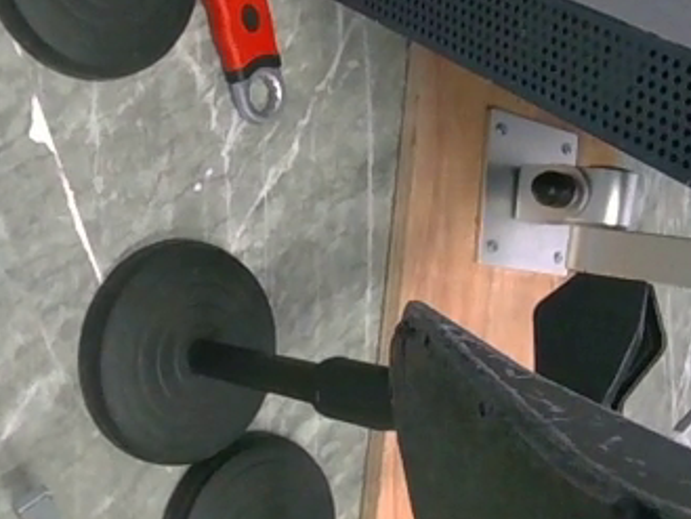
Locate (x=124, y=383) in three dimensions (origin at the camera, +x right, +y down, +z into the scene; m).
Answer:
(-0.103, 0.057, 0.412)

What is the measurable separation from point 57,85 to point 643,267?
34.8 cm

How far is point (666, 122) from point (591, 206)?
23.9 cm

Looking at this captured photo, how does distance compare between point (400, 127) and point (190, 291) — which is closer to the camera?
point (190, 291)

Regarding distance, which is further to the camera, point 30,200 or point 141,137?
point 141,137

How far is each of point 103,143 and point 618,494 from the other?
1.209ft

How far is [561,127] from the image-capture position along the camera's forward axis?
65.8 centimetres

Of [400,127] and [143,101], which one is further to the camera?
[400,127]

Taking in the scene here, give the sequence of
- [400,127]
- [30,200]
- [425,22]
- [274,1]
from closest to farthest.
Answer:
[30,200] < [425,22] < [274,1] < [400,127]

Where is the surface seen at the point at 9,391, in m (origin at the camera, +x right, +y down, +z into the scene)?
(-0.149, 0.059, 0.387)

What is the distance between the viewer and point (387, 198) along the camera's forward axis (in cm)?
55.3

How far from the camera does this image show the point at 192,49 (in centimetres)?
44.7

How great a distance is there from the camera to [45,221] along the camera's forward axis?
0.394m

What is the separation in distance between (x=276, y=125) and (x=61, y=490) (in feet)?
0.714

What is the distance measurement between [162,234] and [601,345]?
0.733ft

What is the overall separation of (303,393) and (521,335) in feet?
0.960

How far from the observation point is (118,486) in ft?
1.410

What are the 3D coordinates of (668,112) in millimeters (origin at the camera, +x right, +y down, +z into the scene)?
(113, -53, 343)

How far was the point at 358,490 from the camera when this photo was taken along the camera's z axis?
54.6 centimetres

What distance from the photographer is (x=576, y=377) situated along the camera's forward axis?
300 millimetres

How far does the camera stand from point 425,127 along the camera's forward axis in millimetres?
558

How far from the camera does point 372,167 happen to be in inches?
21.42

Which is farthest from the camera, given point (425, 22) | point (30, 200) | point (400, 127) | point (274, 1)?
point (400, 127)
